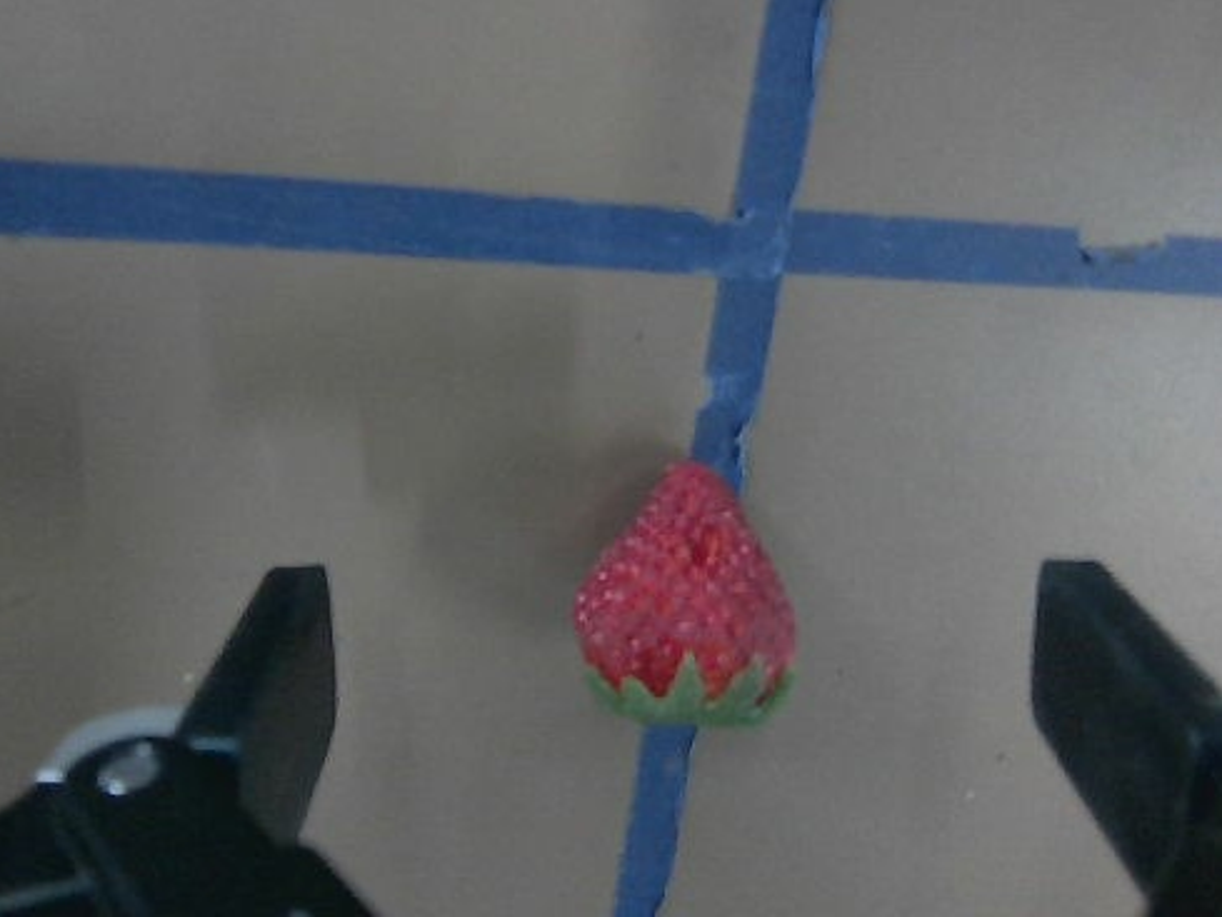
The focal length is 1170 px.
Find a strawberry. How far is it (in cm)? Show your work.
Location: (683, 610)
Edge pixels: (684, 463), (684, 723)
Size in the image = 723 - 463 = 260 px
Actual size ≈ 3.6 cm
Distance = focal length · actual size / size in the image = 1170 · 3.6 / 260 = 16.2 cm
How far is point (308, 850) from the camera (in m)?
0.09
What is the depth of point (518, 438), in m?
0.17
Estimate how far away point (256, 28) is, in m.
0.15
